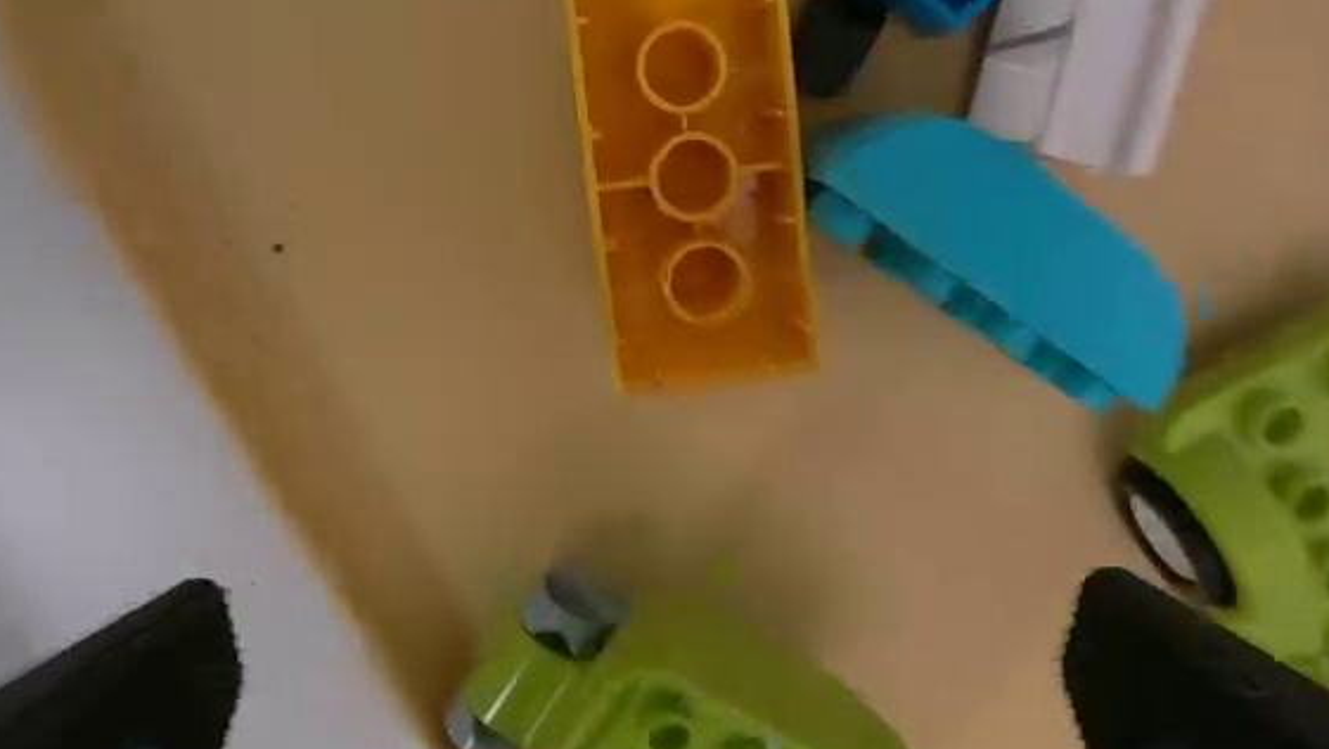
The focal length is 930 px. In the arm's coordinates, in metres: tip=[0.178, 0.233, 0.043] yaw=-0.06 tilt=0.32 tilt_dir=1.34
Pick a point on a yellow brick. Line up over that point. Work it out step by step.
Yellow brick: at (749, 178)
Spot straight below the gripper: (628, 412)
Gap right in the picture ~ 0.018 m
Gap up in the picture ~ 0.044 m
Picture right, in the arm's axes = (cos(yaw), sin(yaw)) = (cos(-0.06), sin(-0.06)) = (0.998, -0.060)
Picture up, in the arm's axes = (-sin(yaw), cos(yaw)) = (0.060, 0.998)
Move = gap right * picture right + gap up * picture up = 0.018 * (0.998, -0.060) + 0.044 * (0.060, 0.998) = (0.021, 0.043) m
New position = tip + move = (0.178, 0.233) + (0.021, 0.043) = (0.199, 0.276) m
Length of the move = sqrt(0.021**2 + 0.043**2) = 0.048 m
Lined up before moving (within 0.02 m)? 0.048 >= 0.02, so no
